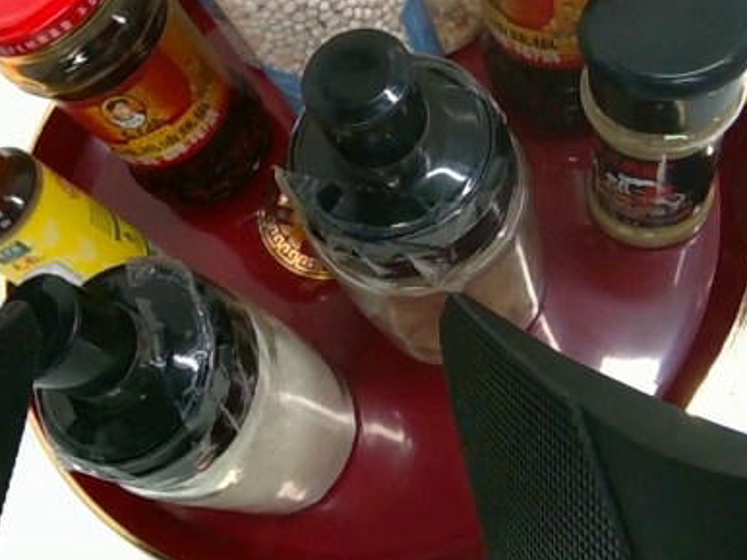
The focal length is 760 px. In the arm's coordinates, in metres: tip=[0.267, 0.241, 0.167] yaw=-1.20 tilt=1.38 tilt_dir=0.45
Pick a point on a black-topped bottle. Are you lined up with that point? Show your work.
Black-topped bottle: at (173, 394)
Spot straight below the gripper: (416, 450)
Error right in the picture ≈ -0.032 m
Error up in the picture ≈ -0.003 m
Picture right, in the arm's axes = (cos(yaw), sin(yaw)) = (cos(-1.20), sin(-1.20)) = (0.362, -0.932)
Picture up, in the arm's axes = (-sin(yaw), cos(yaw)) = (0.932, 0.362)
Move = error right × picture right + error up × picture up = -0.032 × (0.362, -0.932) + (-0.003) × (0.932, 0.362) = (-0.014, 0.029) m
New position = tip + move = (0.267, 0.241) + (-0.014, 0.029) = (0.253, 0.270) m
Distance to move = √((-0.014)² + 0.029²) = 0.032 m
Lined up (within 0.02 m)? 0.032 ≥ 0.02, so no
